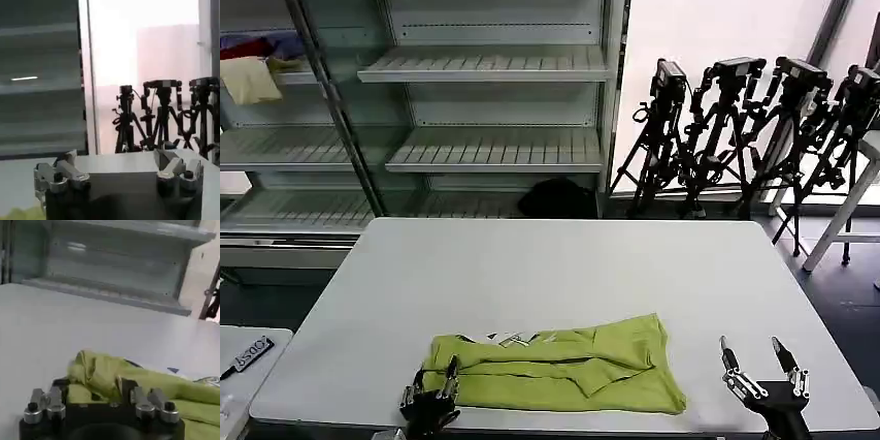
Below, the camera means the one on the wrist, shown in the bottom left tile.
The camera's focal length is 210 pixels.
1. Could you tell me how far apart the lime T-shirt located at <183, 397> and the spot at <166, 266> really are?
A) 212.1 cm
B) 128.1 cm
B
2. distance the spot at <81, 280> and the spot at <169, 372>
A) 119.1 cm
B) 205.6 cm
A
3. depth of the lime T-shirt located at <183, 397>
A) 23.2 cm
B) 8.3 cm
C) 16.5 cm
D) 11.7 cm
A
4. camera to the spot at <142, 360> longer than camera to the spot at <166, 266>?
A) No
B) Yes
A
